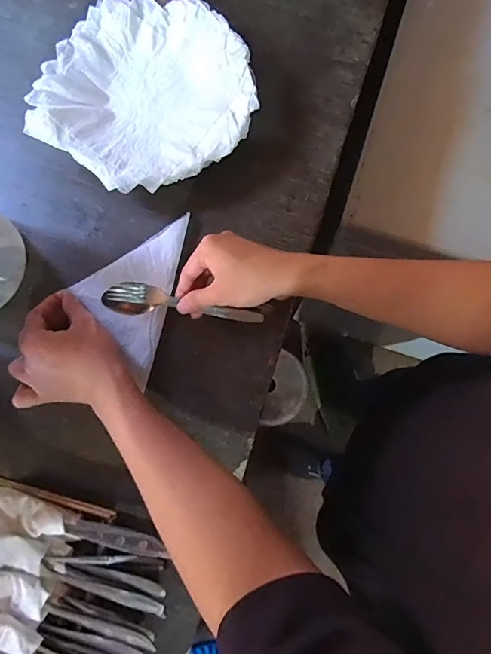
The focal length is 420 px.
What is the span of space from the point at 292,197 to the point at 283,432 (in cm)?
99.6

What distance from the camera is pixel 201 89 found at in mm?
482

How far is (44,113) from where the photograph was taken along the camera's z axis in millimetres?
451

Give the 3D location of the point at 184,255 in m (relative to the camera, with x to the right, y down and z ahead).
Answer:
(-0.071, -0.087, 0.484)

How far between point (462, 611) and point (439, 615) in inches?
0.70

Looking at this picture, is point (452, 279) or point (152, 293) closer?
point (452, 279)

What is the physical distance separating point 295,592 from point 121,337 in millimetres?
288

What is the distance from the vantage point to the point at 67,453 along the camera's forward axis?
457mm

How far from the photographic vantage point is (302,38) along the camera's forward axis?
515 mm

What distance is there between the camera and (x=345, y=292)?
38.4 cm

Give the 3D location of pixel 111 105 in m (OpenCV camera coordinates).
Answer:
(-0.162, -0.270, 0.483)

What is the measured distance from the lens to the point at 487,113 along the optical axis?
1.942 feet

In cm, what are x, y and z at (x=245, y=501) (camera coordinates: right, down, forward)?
(0.0, 13.7, 35.6)

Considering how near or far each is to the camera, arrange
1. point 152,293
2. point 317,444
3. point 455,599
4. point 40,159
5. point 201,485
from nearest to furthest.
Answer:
1. point 455,599
2. point 201,485
3. point 152,293
4. point 40,159
5. point 317,444

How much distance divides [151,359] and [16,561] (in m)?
0.217

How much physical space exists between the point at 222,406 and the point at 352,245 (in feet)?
1.119

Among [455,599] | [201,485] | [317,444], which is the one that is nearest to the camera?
[455,599]

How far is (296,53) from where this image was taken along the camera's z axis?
512 mm

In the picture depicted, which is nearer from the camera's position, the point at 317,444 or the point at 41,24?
the point at 41,24

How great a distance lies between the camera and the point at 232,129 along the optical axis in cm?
46.4

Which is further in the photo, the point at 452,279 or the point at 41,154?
the point at 41,154

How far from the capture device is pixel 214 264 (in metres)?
0.397

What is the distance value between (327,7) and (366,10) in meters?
0.052
